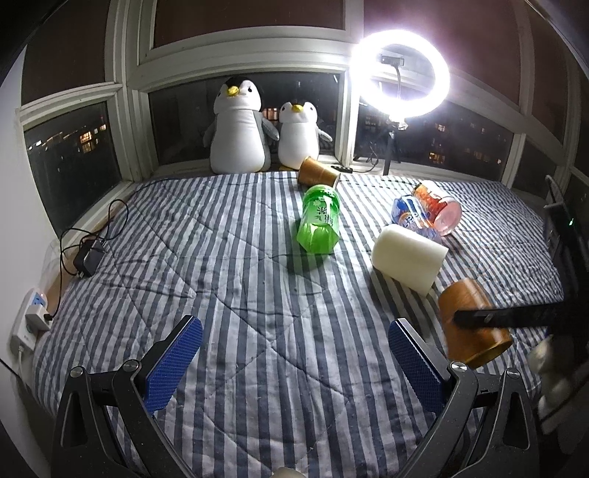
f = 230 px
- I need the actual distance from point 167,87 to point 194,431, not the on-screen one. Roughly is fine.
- 852 millimetres
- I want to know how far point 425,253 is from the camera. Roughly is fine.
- 253 millimetres
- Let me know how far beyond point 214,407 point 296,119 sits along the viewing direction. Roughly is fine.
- 366 millimetres
